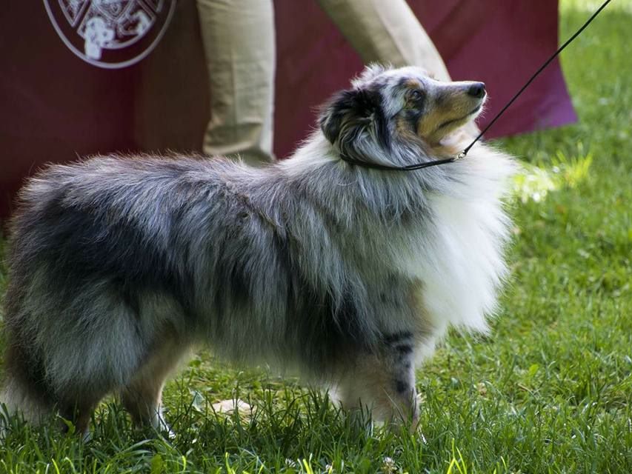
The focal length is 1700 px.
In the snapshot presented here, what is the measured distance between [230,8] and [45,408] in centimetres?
315

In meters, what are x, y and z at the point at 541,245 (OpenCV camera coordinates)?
(1.32, 0.05, 9.92)

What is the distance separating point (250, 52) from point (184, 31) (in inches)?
38.0

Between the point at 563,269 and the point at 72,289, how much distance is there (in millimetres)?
4239

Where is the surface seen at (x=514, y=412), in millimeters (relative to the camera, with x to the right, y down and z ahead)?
(760, 673, 6498)

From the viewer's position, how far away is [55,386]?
5.91m

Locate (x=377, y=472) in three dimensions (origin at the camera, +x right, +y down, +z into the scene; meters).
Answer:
(0.20, 0.78, 5.60)

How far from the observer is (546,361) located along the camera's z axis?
7.63 metres

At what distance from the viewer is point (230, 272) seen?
5.98 m

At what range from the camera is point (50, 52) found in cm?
931

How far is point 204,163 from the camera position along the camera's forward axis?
6.50 meters

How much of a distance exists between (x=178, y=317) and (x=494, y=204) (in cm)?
143

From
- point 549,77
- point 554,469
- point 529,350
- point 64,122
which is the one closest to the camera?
point 554,469

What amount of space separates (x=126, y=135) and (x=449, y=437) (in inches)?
184

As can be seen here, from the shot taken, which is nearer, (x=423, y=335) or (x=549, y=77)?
(x=423, y=335)

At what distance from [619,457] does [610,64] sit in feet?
33.1

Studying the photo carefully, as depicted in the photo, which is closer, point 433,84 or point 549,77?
point 433,84

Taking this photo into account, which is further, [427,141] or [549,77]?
[549,77]

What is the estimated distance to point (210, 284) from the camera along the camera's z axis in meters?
5.97

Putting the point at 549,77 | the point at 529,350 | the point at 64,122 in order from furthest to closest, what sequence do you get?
the point at 549,77 > the point at 64,122 > the point at 529,350

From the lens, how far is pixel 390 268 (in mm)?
6035

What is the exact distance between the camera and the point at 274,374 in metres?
6.67

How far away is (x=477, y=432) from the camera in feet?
19.9
